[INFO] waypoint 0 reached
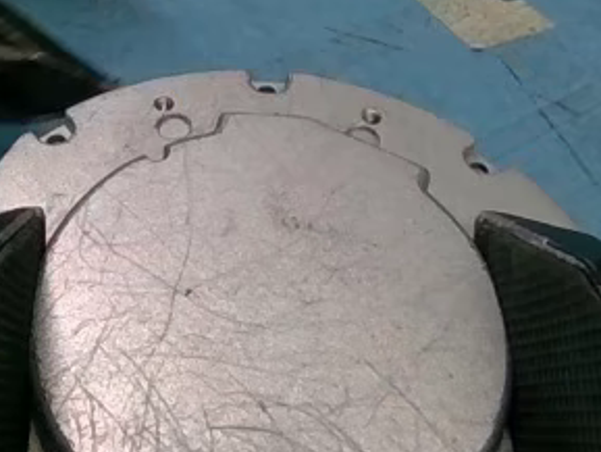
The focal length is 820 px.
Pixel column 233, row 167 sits 0.107 m from the camera.
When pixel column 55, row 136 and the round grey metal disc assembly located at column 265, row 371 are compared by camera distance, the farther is pixel column 55, row 136.
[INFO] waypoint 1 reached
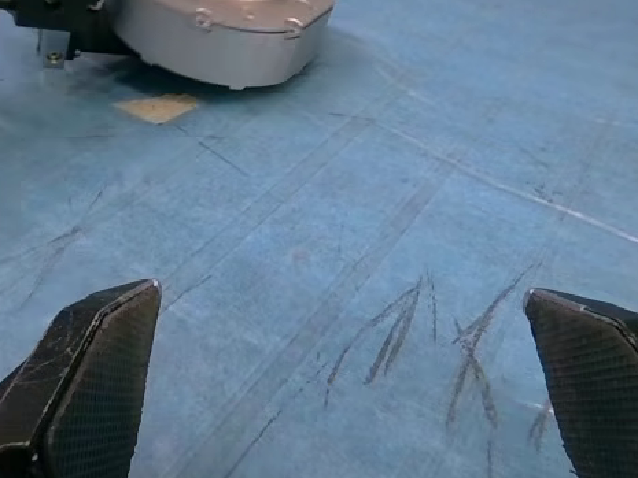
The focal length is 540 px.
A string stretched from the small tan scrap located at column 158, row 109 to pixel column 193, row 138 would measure 0.027 m.
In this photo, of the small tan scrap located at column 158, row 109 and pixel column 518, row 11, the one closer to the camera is the small tan scrap located at column 158, row 109.
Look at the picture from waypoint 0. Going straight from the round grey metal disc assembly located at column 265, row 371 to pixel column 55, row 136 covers 0.046 m.
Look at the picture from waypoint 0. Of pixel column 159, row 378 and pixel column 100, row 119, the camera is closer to pixel column 159, row 378.
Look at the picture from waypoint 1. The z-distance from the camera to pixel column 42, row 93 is 0.221 m.
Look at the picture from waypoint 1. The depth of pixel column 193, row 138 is 0.199 m.
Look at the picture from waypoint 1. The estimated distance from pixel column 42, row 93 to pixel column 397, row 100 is 0.148 m.
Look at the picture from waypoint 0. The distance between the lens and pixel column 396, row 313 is 0.097 m.
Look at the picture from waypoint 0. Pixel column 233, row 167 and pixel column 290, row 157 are 0.008 m apart.
